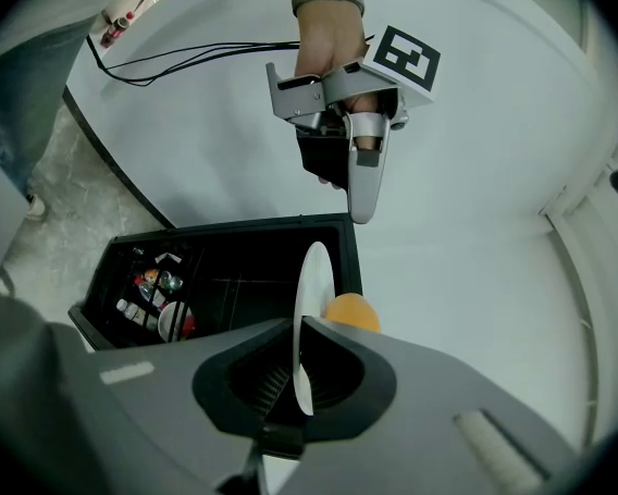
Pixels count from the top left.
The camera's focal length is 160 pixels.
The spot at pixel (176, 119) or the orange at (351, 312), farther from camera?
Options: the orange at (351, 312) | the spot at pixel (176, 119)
the spot at pixel (176, 119)

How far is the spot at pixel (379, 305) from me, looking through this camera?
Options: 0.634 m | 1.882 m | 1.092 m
0.634 m

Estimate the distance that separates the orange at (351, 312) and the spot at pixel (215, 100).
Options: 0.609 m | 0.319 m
0.609 m

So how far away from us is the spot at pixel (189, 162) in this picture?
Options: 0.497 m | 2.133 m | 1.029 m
0.497 m

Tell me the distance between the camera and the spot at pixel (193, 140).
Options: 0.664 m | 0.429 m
0.429 m

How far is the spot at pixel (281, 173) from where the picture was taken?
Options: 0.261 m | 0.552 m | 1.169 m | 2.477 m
0.552 m

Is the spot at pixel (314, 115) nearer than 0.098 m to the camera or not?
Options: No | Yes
No

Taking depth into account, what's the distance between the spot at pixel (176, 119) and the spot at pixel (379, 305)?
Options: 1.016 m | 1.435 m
1.016 m

